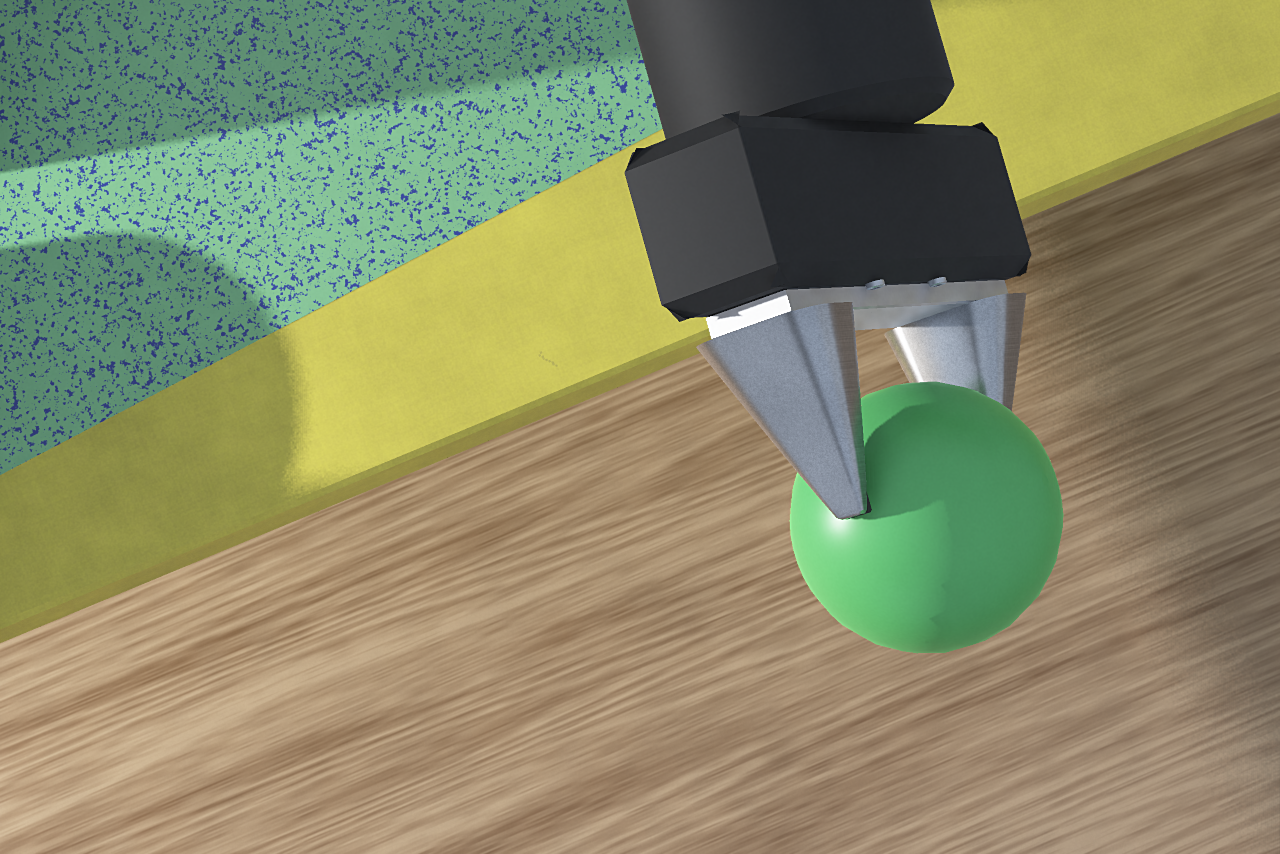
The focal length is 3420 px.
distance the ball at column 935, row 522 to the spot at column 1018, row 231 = 4.6 inches
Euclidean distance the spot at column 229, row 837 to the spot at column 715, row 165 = 40.2 inches
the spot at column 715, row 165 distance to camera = 31.0 inches
